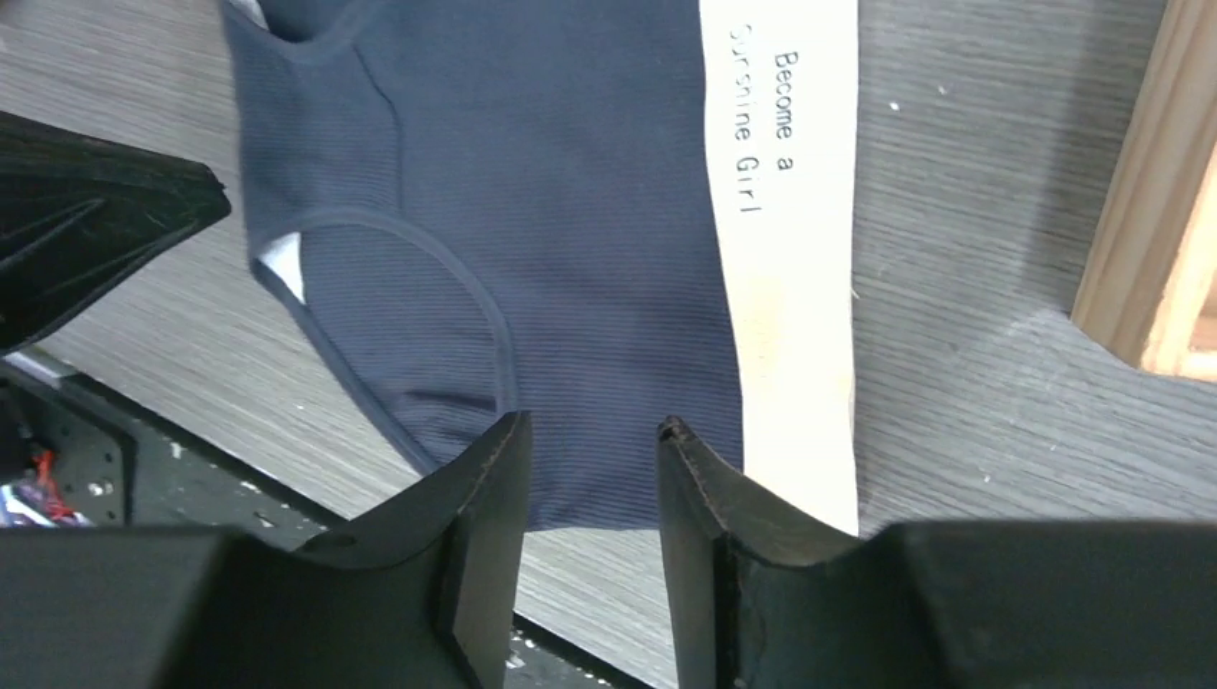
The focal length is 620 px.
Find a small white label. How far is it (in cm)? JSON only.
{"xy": [779, 43], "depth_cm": 17.1}
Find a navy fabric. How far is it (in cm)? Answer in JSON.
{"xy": [475, 129], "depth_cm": 22.0}
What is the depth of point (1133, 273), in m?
0.130
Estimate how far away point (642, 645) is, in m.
0.246
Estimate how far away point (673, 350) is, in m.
0.211
